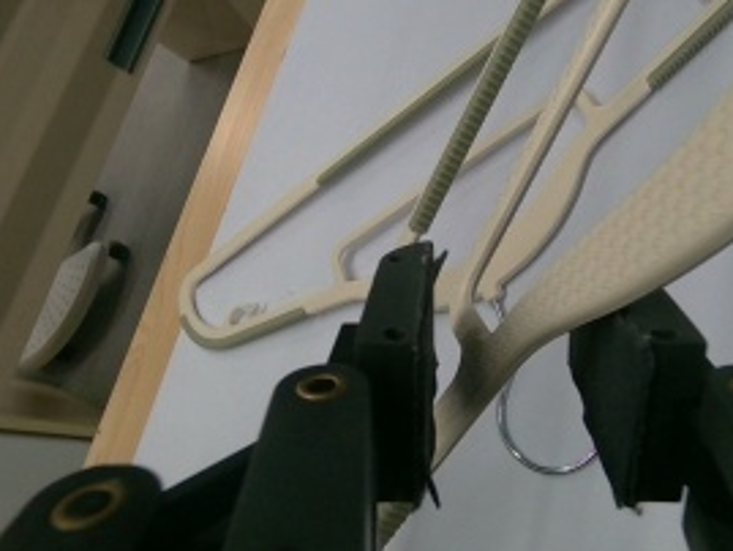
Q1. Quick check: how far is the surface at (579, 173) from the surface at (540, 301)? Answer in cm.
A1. Best guess: 17.8 centimetres.

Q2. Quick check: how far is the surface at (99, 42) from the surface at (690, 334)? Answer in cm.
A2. Best guess: 150.8 centimetres.

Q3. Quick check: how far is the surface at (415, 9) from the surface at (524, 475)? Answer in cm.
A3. Best guess: 27.9 centimetres.

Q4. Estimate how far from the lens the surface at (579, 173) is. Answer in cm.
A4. About 24.1 centimetres.

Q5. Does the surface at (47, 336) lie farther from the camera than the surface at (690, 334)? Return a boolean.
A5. True

